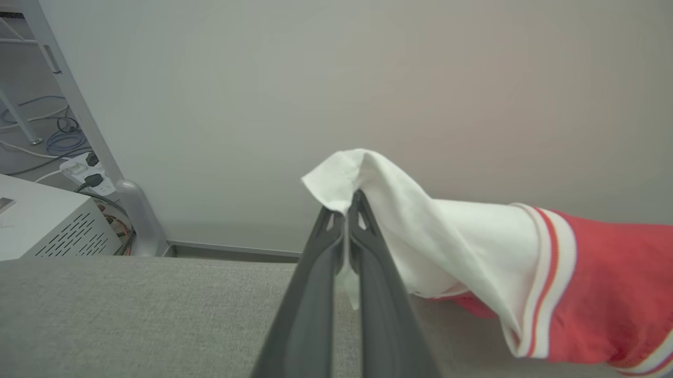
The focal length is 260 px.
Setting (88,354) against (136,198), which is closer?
(88,354)

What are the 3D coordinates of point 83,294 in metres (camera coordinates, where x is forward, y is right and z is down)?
(0.184, -0.190, 0.087)

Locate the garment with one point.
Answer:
[604,294]

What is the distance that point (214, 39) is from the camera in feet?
0.87

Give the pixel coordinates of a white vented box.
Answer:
(48, 226)

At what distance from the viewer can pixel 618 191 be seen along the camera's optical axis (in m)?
0.37

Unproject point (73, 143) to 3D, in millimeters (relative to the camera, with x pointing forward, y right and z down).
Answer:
(810, -867, -121)

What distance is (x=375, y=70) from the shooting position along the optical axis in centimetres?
27.7

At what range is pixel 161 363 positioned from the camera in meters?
0.15

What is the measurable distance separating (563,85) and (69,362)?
49.0cm

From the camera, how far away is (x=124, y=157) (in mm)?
374

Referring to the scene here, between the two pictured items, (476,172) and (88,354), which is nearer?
(88,354)

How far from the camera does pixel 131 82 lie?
299mm

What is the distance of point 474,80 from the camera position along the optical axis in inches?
10.97

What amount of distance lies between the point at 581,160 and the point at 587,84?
0.387 feet

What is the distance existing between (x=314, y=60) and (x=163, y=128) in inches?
8.93

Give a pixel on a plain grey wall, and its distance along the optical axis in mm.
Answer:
(315, 79), 286 mm

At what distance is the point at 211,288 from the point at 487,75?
1.123 ft

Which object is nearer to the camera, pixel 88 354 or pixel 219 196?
pixel 88 354

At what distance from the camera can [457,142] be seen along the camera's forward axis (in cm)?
32.8
